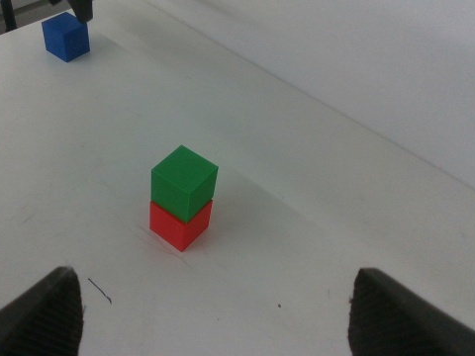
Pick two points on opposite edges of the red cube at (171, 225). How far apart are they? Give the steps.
Real span: about 6.6 cm
Edge pixels: (150, 226), (208, 225)
Span in pixels = sqrt((208 - 150)^2 + (226 - 225)^2) = 58 px
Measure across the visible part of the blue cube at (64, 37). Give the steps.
Real span: about 7.1 cm
Edge pixels: (44, 41), (88, 33)
Span in pixels = sqrt((88 - 44)^2 + (41 - 33)^2) = 45 px
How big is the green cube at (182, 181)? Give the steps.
Real span: about 6.7 cm
Edge pixels: (164, 208), (200, 157)
Span in pixels = sqrt((200 - 164)^2 + (208 - 157)^2) = 62 px
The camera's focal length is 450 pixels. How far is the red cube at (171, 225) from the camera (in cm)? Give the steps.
Distance = focal length * real span / span in pixels = 450 * 6.6 / 58 = 51.2 cm
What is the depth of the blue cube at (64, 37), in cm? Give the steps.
Distance = focal length * real span / span in pixels = 450 * 7.1 / 45 = 71.0 cm
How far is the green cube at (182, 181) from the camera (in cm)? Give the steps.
Distance = focal length * real span / span in pixels = 450 * 6.7 / 62 = 48.6 cm
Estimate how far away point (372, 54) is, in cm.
62.9
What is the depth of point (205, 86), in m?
0.724
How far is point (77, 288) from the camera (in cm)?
11.5
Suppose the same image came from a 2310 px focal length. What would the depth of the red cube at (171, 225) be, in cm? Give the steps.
Distance = focal length * real span / span in pixels = 2310 * 6.6 / 58 = 262.9 cm
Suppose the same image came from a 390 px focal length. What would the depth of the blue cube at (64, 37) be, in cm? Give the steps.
Distance = focal length * real span / span in pixels = 390 * 7.1 / 45 = 61.5 cm
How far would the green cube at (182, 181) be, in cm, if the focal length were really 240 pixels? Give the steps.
Distance = focal length * real span / span in pixels = 240 * 6.7 / 62 = 25.9 cm
